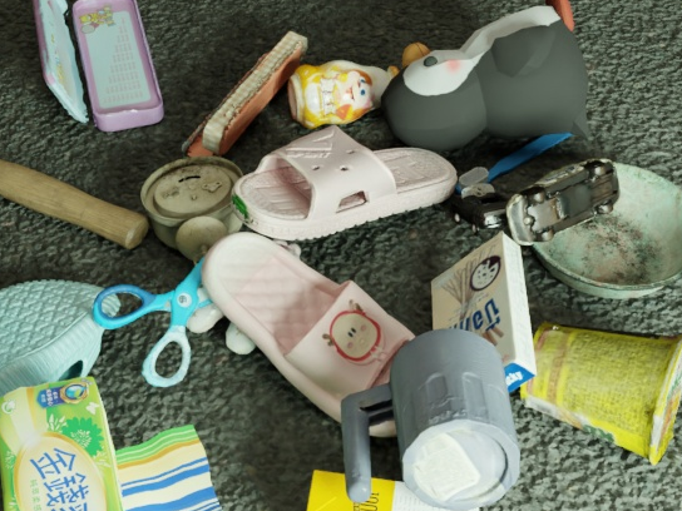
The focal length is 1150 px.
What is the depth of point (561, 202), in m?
0.96
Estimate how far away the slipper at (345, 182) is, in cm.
101.5
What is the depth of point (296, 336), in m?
0.89
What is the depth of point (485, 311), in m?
0.90
